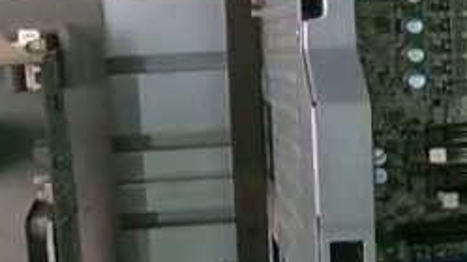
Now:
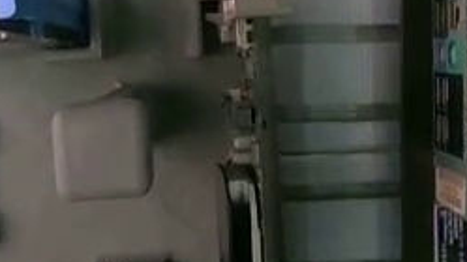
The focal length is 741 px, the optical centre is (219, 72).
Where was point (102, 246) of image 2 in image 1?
out of view
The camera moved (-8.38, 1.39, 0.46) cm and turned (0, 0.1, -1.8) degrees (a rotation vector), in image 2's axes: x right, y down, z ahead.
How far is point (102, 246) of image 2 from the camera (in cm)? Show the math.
Same point in image 1: out of view, so can't triangulate
Estimated depth ≈ 36.5 cm
